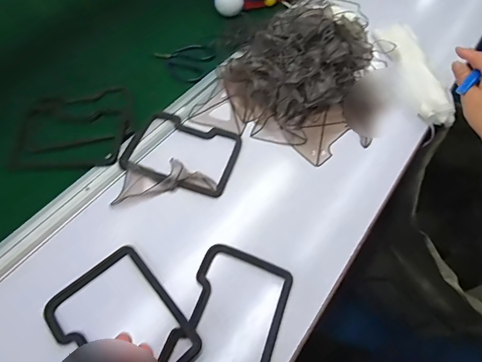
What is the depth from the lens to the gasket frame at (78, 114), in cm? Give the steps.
Edges: (12, 145), (135, 125)
True size across the line of sight: about 18.0 cm
Size in the image = sqrt((135 - 12)^2 + (145 - 125)^2) = 125 px
Focal length: about 370 px
Distance = focal length * true size / size in the image = 370 * 18.0 / 125 = 53.3 cm
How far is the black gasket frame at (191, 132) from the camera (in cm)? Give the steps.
Edges: (131, 138), (233, 169)
True size across the line of sight: about 15.0 cm
Size in the image = sqrt((233 - 131)^2 + (169 - 138)^2) = 107 px
Distance = focal length * true size / size in the image = 370 * 15.0 / 107 = 51.9 cm
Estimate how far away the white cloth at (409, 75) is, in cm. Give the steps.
Edges: (387, 26), (447, 126)
True size across the line of sight: about 20.0 cm
Size in the image = sqrt((447 - 387)^2 + (126 - 26)^2) = 117 px
Distance = focal length * true size / size in the image = 370 * 20.0 / 117 = 63.2 cm
